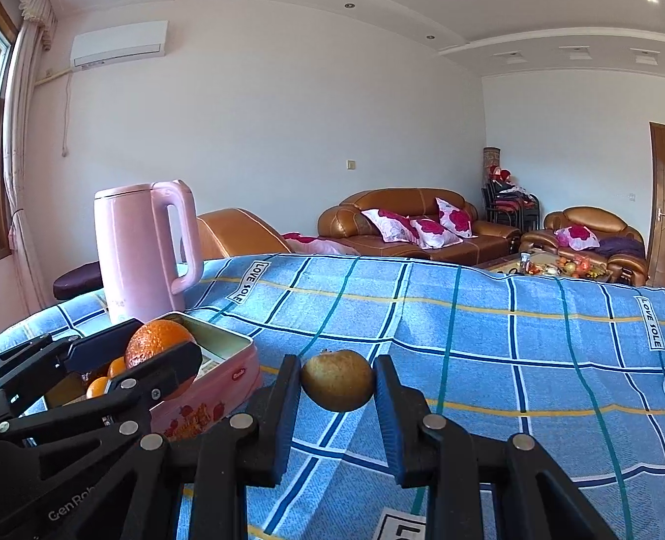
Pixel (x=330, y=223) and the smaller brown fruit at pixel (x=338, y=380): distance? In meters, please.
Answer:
About 2.51 m.
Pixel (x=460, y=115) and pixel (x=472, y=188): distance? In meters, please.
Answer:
About 1.04 m.
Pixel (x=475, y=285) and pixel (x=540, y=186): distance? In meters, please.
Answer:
About 4.11 m.
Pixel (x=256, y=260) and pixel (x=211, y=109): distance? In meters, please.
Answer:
About 2.14 m.
